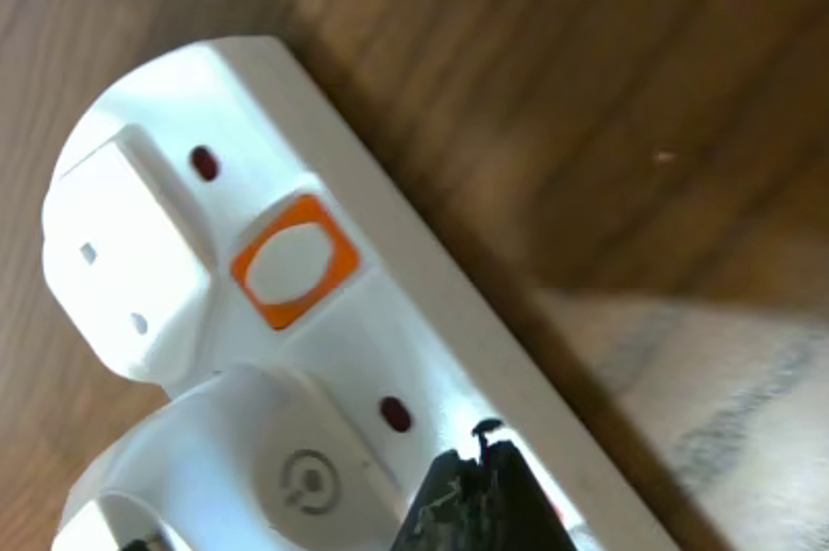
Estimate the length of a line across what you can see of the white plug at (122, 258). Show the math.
Physical span ≈ 4.5 cm
Endpoints: (73, 169), (186, 372)
Span in pixels = √((186 - 73)² + (372 - 169)²) = 232 px
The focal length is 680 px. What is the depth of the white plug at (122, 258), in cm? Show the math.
Distance from the camera = focal length · physical span / span in pixels = 680 · 4.5 / 232 = 13.2 cm
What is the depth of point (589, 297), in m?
0.116
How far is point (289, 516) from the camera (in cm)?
9.2
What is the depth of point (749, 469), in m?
0.111
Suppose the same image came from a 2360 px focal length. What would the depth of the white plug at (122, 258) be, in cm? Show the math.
Distance from the camera = focal length · physical span / span in pixels = 2360 · 4.5 / 232 = 45.8 cm
